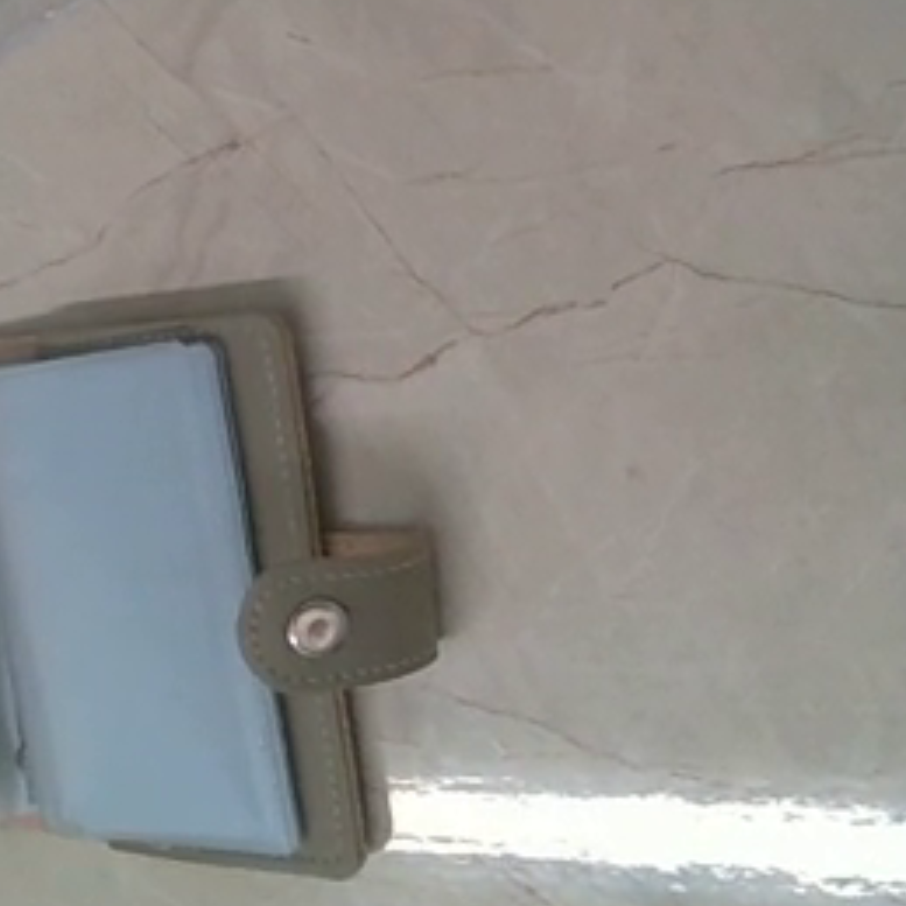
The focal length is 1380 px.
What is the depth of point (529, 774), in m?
0.235
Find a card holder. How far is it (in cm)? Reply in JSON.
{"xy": [334, 613], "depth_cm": 21.9}
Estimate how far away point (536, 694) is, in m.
0.233
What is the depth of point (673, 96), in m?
0.213
